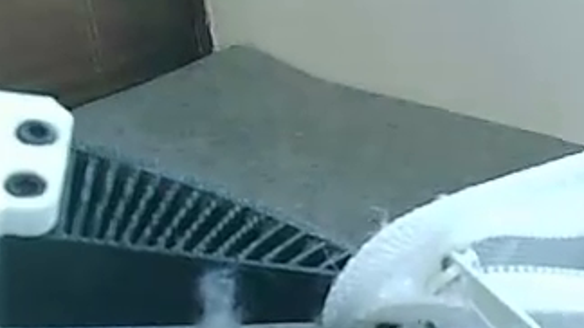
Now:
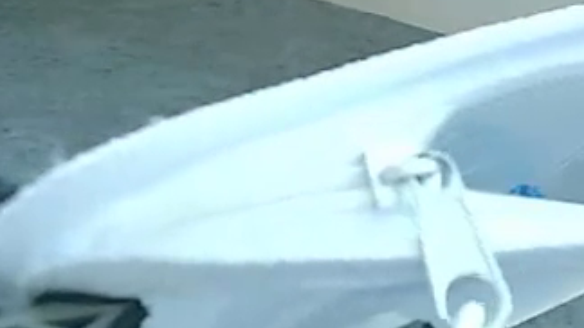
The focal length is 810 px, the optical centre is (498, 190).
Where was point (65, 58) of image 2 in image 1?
[278, 176]
